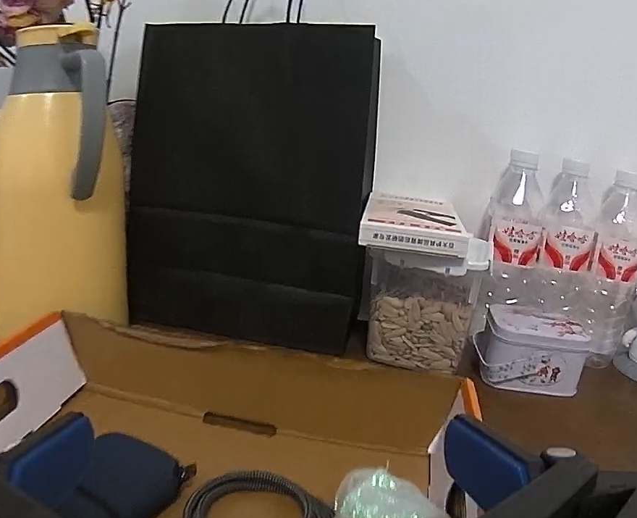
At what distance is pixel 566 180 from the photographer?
56.0 cm

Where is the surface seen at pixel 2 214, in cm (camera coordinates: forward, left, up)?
(42.7, 28.4, 4.4)

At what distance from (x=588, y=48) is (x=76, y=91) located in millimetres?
547

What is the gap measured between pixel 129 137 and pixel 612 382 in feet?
2.019

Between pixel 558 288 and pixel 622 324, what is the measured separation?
101 mm

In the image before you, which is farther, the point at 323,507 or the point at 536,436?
the point at 536,436

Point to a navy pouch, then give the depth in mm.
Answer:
[119,485], 280 mm

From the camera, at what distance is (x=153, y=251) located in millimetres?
571

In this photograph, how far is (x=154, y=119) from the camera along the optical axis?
544mm

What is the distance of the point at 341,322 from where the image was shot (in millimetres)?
542

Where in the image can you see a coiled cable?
[256, 514]

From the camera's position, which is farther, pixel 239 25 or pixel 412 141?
pixel 412 141

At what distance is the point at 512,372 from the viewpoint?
49.9 centimetres

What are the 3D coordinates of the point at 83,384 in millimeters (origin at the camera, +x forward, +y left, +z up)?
(419, 199, -106)

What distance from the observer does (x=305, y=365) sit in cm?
38.5

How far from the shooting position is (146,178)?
1.832 ft

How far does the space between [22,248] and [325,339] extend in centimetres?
31.1

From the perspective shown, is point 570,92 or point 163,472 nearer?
point 163,472

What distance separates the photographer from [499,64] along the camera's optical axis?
56.4 cm
